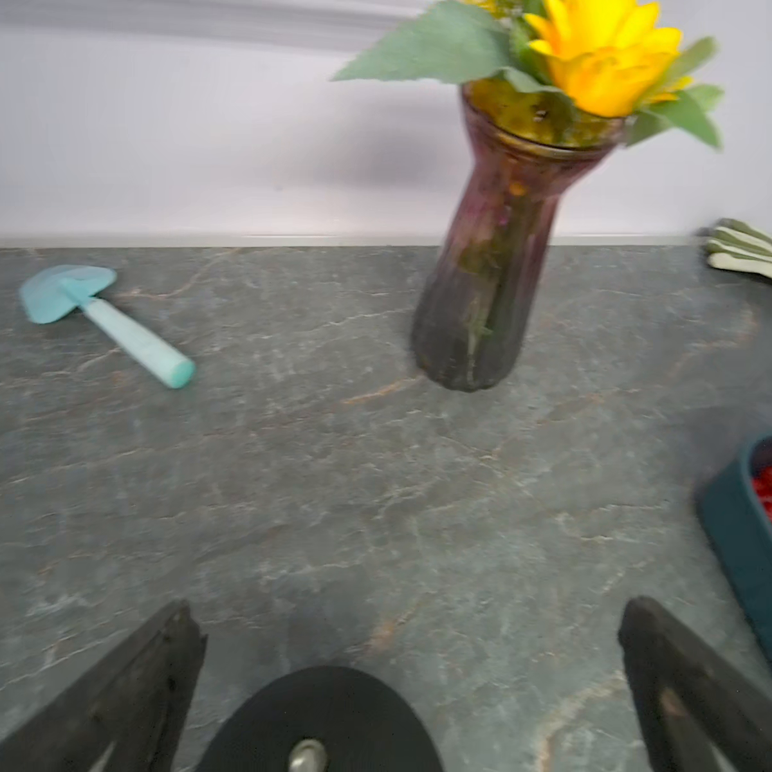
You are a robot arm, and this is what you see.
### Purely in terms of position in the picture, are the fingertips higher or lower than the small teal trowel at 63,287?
lower

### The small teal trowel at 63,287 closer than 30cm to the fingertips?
no

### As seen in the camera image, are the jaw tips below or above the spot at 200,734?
above

